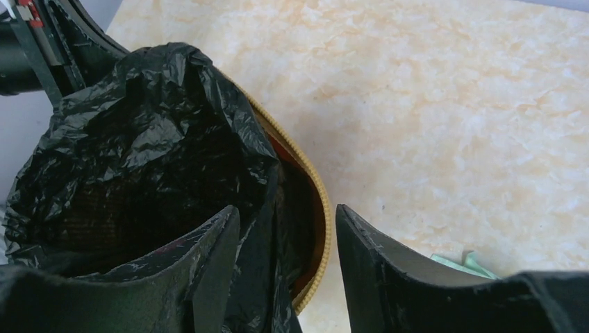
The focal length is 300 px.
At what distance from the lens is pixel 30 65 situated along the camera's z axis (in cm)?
23.1

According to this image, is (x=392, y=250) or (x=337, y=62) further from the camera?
(x=337, y=62)

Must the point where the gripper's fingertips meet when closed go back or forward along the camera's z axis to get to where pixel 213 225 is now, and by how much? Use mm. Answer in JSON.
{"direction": "back", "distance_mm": 39}

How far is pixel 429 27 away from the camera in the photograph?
517 mm

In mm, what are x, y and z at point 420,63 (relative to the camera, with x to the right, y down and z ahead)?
(214, -179, 508)

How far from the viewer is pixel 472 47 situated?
19.36 inches

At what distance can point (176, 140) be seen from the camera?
273 millimetres

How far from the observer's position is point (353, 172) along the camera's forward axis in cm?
49.8

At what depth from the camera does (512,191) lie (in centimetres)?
43.6

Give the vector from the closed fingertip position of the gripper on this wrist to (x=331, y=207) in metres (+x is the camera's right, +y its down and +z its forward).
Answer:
(0.064, 0.043, 0.344)

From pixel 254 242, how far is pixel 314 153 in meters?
0.34

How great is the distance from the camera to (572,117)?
437 millimetres

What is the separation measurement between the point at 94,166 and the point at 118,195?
5.7 centimetres

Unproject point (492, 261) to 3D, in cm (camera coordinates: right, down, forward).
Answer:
(28.2, 13.2, 42.4)

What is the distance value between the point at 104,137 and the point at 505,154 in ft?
1.70

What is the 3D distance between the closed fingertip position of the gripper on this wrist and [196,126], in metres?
0.16

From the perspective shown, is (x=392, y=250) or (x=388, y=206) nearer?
(x=392, y=250)

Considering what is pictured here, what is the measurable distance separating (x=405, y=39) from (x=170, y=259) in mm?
557

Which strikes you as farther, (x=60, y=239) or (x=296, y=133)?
(x=296, y=133)

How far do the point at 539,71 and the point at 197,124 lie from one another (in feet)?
1.70

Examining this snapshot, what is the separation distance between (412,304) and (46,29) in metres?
0.30

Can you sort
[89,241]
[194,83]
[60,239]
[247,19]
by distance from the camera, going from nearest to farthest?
[194,83]
[60,239]
[89,241]
[247,19]

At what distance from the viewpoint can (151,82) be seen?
0.748ft

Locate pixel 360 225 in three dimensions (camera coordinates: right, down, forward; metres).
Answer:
(0.024, 0.021, 0.112)

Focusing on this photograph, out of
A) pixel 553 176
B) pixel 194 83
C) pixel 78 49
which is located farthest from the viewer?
pixel 553 176

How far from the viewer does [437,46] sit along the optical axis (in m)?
0.51

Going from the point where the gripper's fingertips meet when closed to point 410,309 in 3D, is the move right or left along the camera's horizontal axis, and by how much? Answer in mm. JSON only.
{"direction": "right", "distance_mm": 26}
